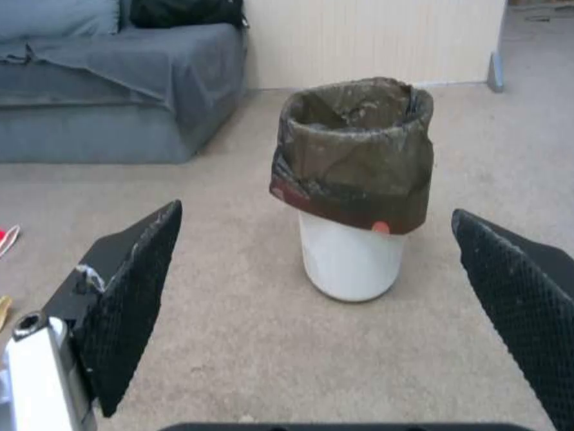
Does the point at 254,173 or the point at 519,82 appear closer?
the point at 254,173

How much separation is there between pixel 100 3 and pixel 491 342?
1.727 meters

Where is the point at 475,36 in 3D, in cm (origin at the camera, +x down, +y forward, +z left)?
(-62.9, 150.3, -88.6)

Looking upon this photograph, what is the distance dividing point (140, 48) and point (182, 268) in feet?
2.039

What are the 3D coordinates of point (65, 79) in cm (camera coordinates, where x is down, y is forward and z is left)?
(-34.5, 104.0, 74.7)

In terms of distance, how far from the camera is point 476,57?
60.43 inches

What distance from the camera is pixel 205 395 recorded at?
0.467m

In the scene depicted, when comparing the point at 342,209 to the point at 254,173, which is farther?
the point at 254,173

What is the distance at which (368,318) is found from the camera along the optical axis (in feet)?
1.825

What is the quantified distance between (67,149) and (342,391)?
122.3 centimetres

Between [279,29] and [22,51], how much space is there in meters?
1.076

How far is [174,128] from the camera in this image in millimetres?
1068

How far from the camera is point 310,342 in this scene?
527mm

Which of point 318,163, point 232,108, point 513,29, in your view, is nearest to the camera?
point 318,163

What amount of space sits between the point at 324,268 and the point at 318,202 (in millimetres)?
111

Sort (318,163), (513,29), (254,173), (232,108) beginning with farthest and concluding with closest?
1. (513,29)
2. (232,108)
3. (254,173)
4. (318,163)

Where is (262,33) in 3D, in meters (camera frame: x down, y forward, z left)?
(-0.702, 1.636, 0.126)

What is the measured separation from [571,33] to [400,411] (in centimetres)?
279.8

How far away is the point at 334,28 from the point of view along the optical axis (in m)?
1.579

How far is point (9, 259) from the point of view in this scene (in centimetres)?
76.6

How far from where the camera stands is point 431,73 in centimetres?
158.9

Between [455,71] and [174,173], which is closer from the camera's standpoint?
[174,173]

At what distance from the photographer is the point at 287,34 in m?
1.622
